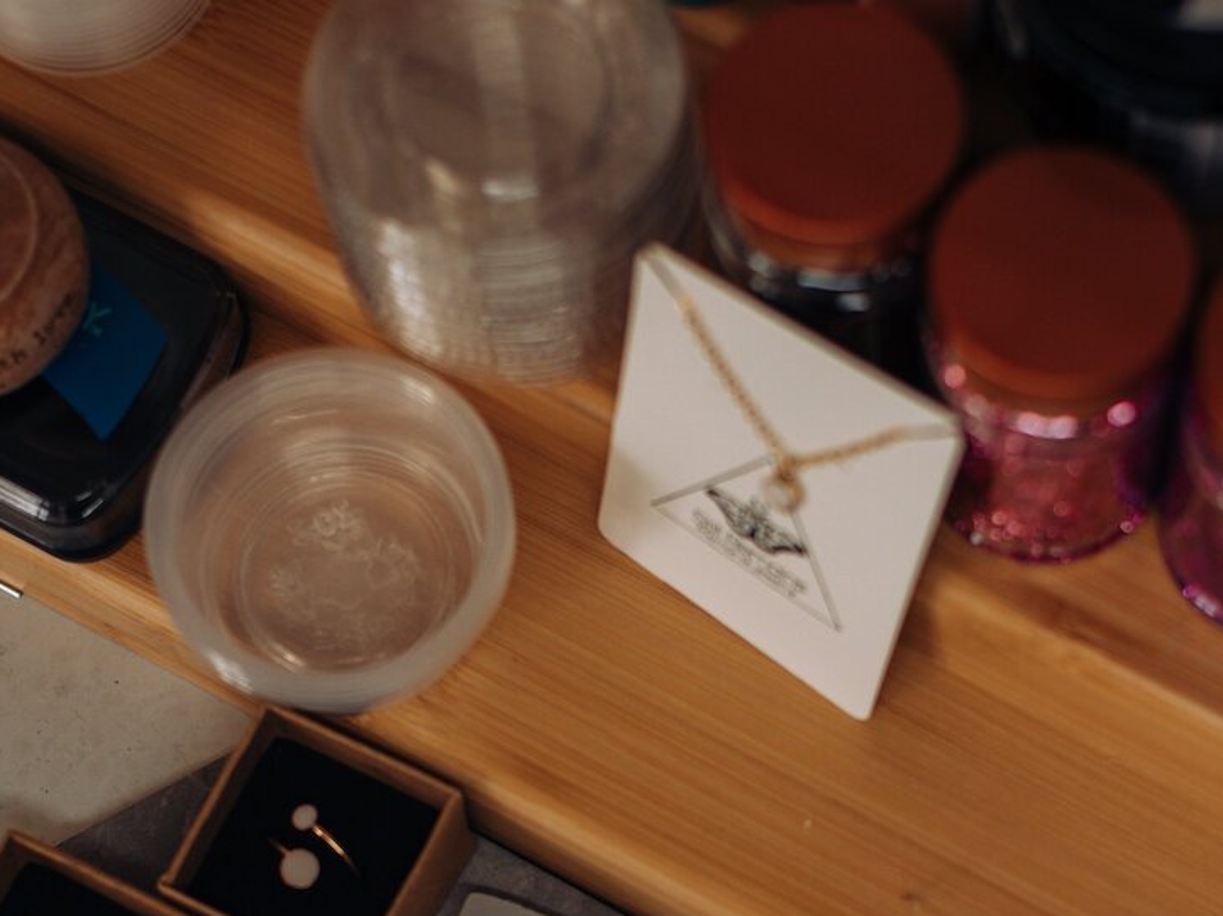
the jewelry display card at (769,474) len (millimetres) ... 76
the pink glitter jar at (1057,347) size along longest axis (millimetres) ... 61
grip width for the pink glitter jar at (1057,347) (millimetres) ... 36
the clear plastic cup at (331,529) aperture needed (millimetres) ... 63
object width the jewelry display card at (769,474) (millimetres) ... 51
